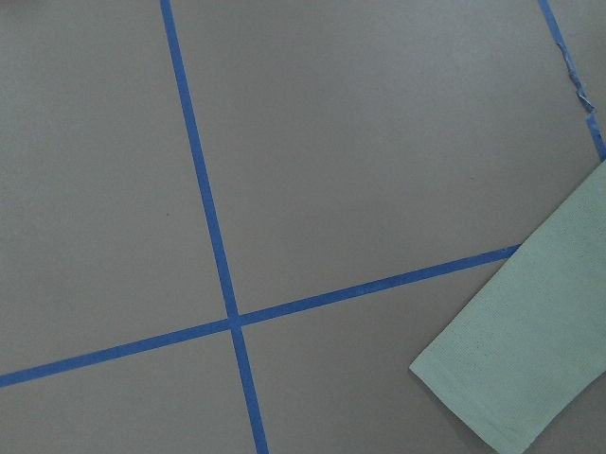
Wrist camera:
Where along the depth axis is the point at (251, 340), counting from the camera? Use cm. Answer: Its depth is about 39.7 centimetres.
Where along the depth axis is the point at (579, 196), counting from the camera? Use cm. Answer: Its depth is about 43.8 centimetres.
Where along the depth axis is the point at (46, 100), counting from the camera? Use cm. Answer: Its depth is about 42.8 centimetres.
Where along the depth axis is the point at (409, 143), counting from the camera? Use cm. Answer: Its depth is about 44.1 centimetres.
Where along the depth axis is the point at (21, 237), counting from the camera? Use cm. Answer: Its depth is about 40.2 centimetres.
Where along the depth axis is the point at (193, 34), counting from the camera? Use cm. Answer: Its depth is about 45.0 centimetres.
